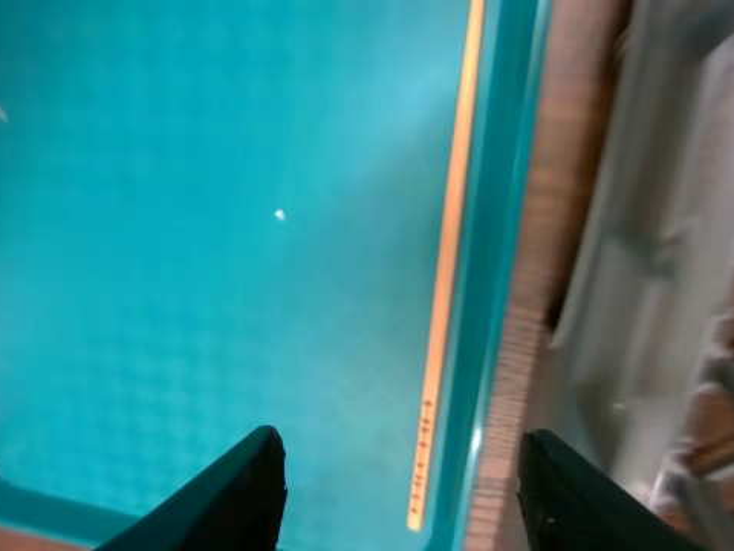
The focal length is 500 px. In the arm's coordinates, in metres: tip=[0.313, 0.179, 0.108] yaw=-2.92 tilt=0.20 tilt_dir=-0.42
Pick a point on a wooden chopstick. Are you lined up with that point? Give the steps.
Wooden chopstick: pixel (448, 244)
Spot straight below the gripper: (447, 272)
Offset right in the picture: about -0.001 m
Offset up in the picture: about 0.011 m
Picture right, in the arm's axes = (cos(yaw), sin(yaw)) = (cos(-2.92), sin(-2.92)) = (-0.976, -0.220)
Picture up, in the arm's axes = (-sin(yaw), cos(yaw)) = (0.220, -0.976)
Move = offset right * picture right + offset up * picture up = -0.001 * (-0.976, -0.220) + 0.011 * (0.220, -0.976) = (0.003, -0.011) m
Target = tip + move = (0.313, 0.179) + (0.003, -0.011) = (0.316, 0.168) m
Distance to move = sqrt(0.003^2 + (-0.011)^2) = 0.011 m
Lined up (within 0.02 m)? 0.011 < 0.02, so yes
